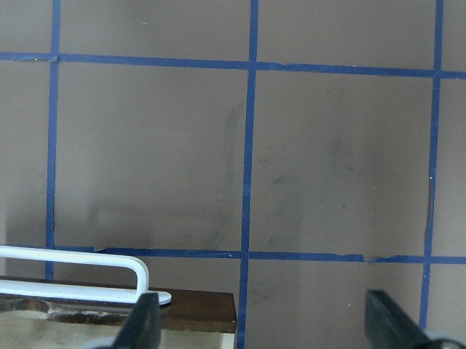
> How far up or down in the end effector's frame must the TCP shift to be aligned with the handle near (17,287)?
Down 4.2 cm
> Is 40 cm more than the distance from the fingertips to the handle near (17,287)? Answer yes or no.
Yes
